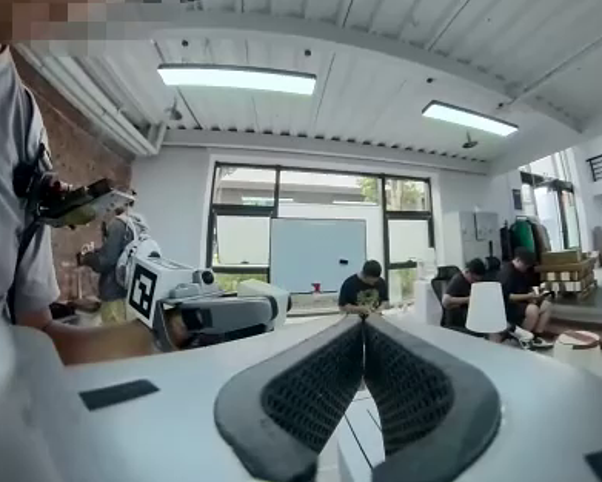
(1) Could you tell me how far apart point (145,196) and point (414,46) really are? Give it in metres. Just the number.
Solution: 3.65
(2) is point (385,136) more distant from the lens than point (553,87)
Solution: Yes
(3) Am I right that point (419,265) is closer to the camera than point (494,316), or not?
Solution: No
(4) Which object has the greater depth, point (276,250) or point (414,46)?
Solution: point (276,250)
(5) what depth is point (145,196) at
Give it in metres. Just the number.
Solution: 3.10
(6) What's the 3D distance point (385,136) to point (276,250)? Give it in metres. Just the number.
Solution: 2.13
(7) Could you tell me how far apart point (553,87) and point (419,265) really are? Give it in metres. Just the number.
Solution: 2.79
